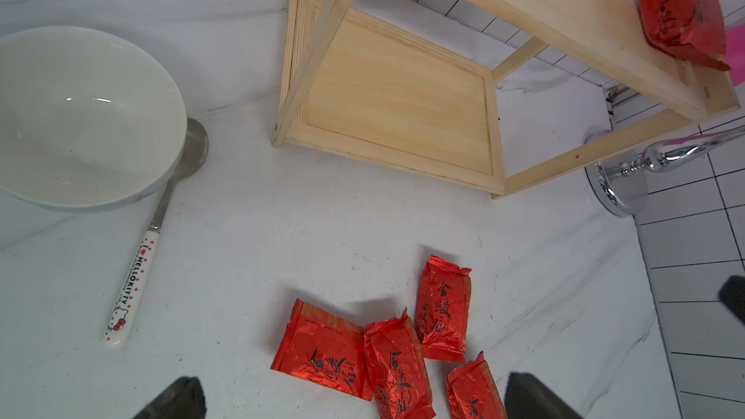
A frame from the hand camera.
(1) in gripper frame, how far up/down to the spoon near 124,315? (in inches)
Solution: The gripper's vertical error to the spoon near 124,315, expressed in its own frame, is 3.3in down.
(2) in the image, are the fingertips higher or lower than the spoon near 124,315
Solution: In the image, the fingertips appear lower than the spoon near 124,315.
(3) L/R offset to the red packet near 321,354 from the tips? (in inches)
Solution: Roughly 0.7in left for the red packet near 321,354.
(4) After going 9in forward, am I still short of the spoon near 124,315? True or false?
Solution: false
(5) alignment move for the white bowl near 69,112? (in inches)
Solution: 8.2in left and 1.5in up to line up with the white bowl.
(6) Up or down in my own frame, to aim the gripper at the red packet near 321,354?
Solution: In the gripper's frame, the vertical direction toward the red packet near 321,354 is down.
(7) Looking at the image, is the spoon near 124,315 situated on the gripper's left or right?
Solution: Left.
